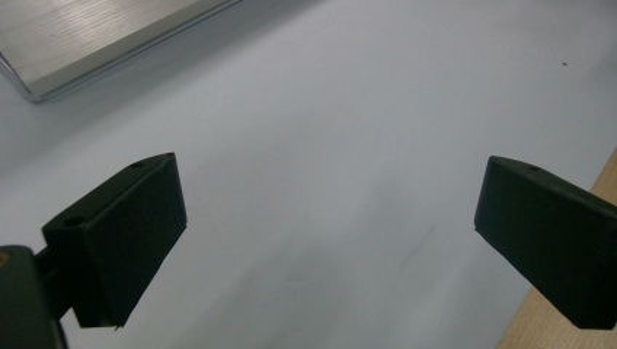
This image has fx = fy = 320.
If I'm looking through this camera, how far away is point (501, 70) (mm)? 206
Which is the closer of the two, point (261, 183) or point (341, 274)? point (341, 274)
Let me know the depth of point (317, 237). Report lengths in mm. 146
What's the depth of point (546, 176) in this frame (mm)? 76
